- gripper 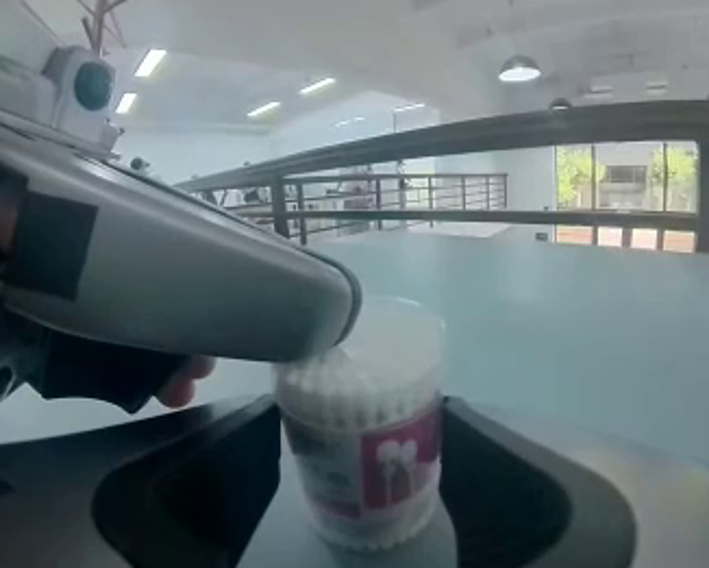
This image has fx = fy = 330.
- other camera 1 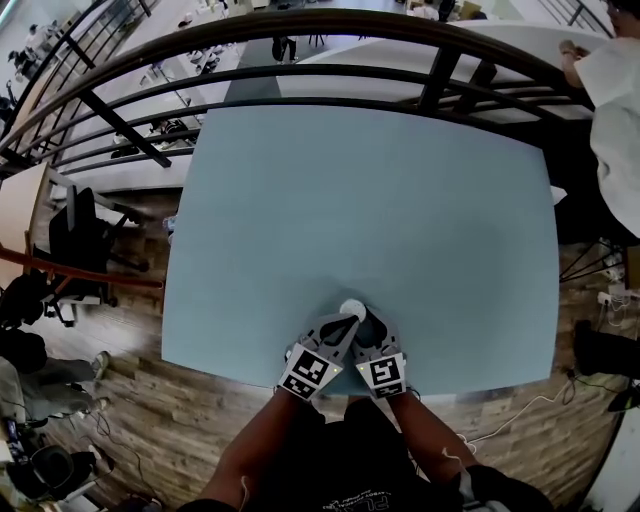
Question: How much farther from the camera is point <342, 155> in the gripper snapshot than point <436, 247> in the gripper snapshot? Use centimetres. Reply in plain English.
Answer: Along the depth axis, point <342, 155> in the gripper snapshot lies beyond point <436, 247> in the gripper snapshot by 39.4 centimetres.

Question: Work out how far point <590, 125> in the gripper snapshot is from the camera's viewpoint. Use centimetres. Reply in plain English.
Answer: The range from the camera to point <590, 125> in the gripper snapshot is 53.5 centimetres.

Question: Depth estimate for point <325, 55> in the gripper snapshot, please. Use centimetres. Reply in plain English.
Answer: The z-distance from the camera to point <325, 55> in the gripper snapshot is 360.4 centimetres.

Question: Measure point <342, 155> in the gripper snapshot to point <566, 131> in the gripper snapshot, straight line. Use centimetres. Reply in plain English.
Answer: A straight line from point <342, 155> in the gripper snapshot to point <566, 131> in the gripper snapshot would be 69.0 centimetres long.

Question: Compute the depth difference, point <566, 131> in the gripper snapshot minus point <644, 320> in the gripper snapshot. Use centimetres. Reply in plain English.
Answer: Relative to point <644, 320> in the gripper snapshot, point <566, 131> in the gripper snapshot is further back by 32.0 centimetres.

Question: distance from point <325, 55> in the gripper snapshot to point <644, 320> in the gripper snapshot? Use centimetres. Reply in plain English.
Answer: The vector from point <325, 55> in the gripper snapshot to point <644, 320> in the gripper snapshot has a length of 450.5 centimetres.

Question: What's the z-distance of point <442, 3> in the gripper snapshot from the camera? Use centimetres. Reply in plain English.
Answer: The scene depth at point <442, 3> in the gripper snapshot is 349.7 centimetres.

